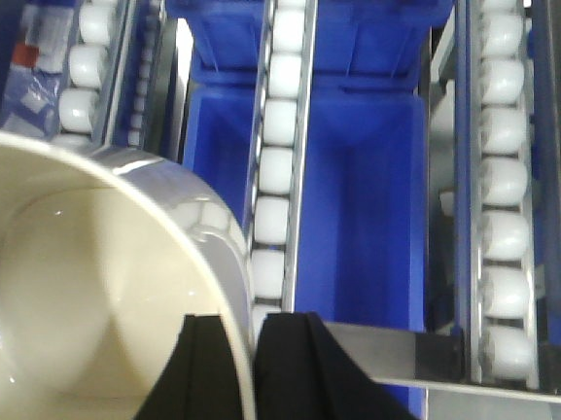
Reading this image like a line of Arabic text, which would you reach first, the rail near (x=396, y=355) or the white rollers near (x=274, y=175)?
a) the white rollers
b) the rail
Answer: b) the rail
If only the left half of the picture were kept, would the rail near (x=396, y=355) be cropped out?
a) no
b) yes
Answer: b) yes
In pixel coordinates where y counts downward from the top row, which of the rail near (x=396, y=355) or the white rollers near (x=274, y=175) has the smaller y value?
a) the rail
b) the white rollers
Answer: b) the white rollers
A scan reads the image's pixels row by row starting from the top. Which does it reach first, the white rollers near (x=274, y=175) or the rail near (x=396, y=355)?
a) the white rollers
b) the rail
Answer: a) the white rollers
